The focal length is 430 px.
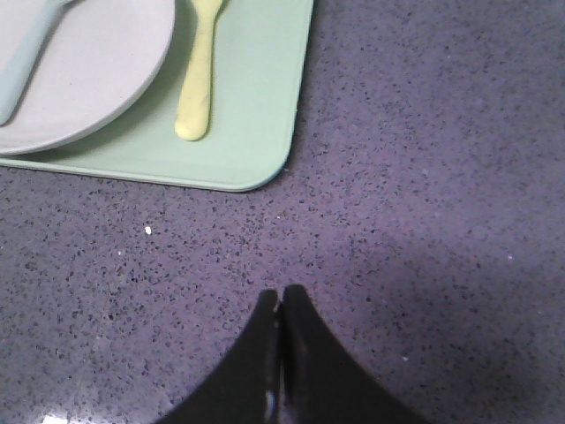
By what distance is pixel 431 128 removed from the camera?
289mm

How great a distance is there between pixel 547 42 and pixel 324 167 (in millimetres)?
184

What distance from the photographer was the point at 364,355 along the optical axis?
0.790ft

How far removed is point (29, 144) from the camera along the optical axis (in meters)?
0.279

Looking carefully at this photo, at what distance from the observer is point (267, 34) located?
324 millimetres

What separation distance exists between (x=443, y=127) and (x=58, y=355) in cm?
27.5

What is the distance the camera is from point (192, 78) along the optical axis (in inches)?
12.16

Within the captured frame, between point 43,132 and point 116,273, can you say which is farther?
point 43,132

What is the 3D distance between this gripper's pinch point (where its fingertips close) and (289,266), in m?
0.145

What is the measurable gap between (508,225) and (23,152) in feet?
0.987

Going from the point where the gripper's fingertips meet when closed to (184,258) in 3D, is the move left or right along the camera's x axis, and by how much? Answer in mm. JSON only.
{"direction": "left", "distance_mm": 61}

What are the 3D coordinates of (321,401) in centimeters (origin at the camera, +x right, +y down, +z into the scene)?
(0.6, 3.0, 6.5)

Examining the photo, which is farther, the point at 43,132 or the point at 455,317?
the point at 43,132

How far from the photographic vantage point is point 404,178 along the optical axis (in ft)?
0.910

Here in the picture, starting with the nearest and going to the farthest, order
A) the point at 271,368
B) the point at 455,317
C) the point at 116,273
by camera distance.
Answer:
the point at 271,368
the point at 455,317
the point at 116,273

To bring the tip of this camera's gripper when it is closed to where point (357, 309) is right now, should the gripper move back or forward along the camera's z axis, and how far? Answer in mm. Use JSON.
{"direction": "forward", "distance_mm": 133}

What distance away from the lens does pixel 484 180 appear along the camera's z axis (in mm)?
273

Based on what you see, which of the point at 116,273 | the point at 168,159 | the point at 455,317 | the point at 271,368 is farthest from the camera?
the point at 168,159

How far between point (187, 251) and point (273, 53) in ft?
0.511

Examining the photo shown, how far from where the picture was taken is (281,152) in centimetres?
27.8

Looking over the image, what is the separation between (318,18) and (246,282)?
20.4 centimetres

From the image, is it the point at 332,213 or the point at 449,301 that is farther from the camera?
the point at 332,213

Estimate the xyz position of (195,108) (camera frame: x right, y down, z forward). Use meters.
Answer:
(-0.058, -0.064, 0.298)

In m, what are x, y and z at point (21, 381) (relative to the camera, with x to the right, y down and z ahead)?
(-0.146, 0.101, 0.248)

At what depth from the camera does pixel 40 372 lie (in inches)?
9.79

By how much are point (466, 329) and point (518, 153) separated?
0.118m

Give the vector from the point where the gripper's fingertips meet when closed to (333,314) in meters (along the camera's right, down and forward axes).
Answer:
(0.028, 0.033, 0.133)
